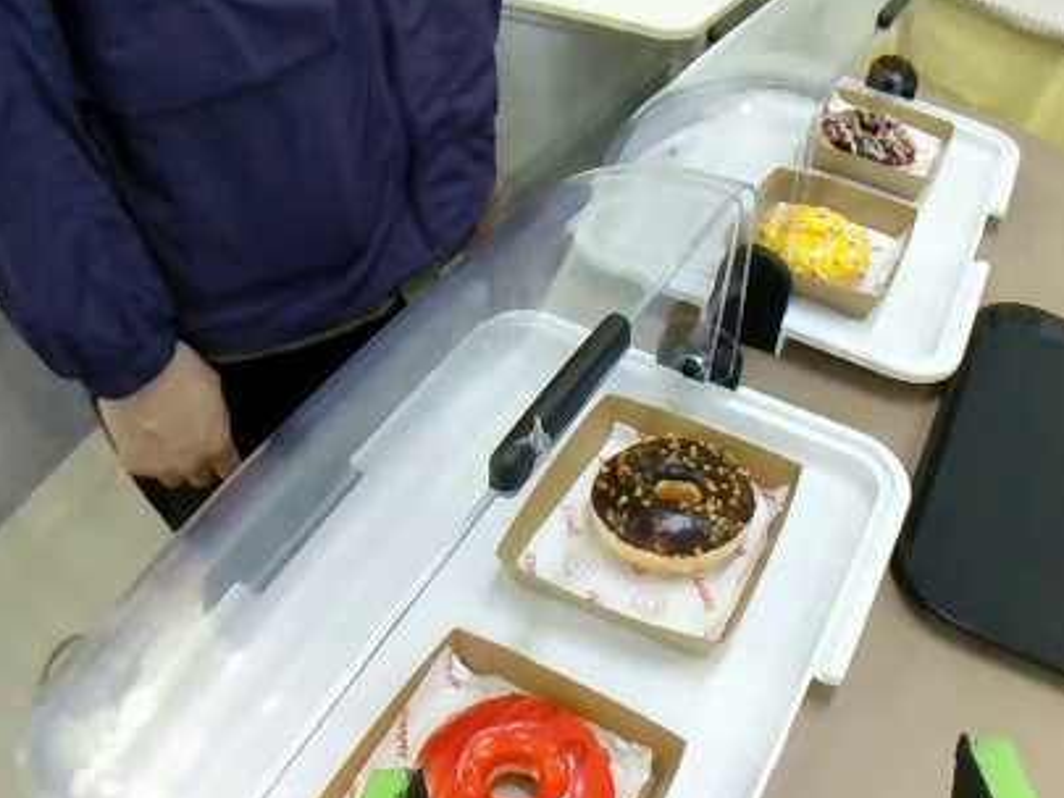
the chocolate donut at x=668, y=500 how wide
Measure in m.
Somewhere near 0.092 m.
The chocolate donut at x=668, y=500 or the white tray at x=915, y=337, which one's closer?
That would be the chocolate donut.
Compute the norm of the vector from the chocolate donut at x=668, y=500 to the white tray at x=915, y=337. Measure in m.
It comes to 0.279 m.
